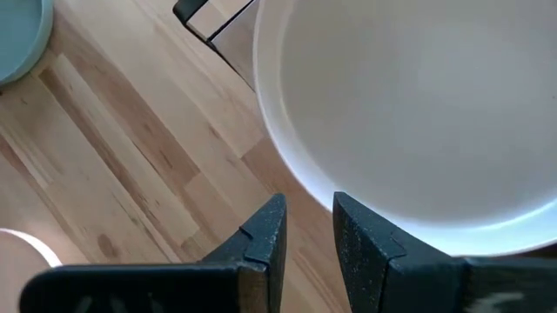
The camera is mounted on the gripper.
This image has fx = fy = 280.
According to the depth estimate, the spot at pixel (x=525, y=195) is fourteen centimetres from the camera.
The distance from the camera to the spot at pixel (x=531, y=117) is fourteen centimetres.
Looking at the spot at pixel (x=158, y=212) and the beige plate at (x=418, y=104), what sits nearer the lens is the beige plate at (x=418, y=104).
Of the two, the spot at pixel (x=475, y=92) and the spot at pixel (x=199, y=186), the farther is the spot at pixel (x=199, y=186).
